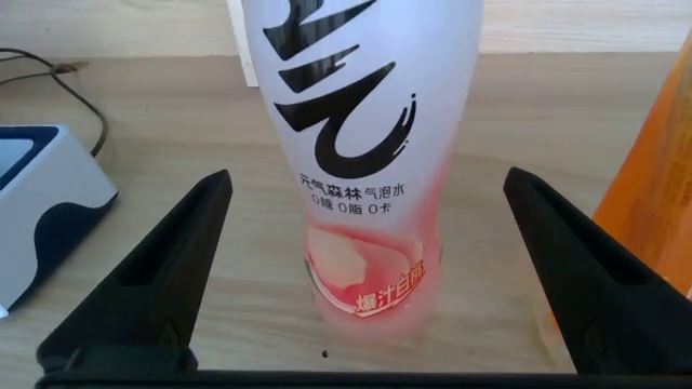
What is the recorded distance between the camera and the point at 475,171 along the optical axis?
0.275 metres

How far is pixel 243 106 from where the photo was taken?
38.5 centimetres

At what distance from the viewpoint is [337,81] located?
3.12 inches

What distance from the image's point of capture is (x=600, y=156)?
28.0 centimetres

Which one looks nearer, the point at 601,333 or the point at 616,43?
the point at 601,333

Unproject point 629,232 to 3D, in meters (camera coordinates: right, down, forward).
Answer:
(0.102, 0.014, 0.126)

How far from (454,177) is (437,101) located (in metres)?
0.194

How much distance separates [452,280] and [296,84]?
0.159m

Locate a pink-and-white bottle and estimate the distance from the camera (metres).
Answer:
[362,162], 0.095 metres

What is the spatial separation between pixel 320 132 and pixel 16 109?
0.517 metres

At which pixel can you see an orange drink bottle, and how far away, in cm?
(654, 195), 11.5 cm

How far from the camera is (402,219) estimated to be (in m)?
0.114

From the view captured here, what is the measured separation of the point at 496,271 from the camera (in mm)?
206

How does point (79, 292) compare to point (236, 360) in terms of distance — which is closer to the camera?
point (236, 360)

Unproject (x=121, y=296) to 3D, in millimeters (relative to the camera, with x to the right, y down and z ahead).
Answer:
(-45, 20, 71)

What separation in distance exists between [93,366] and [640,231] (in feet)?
0.513

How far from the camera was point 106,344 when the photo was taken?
62 millimetres

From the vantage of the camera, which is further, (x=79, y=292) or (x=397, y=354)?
(x=79, y=292)

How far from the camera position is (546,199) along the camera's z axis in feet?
0.329
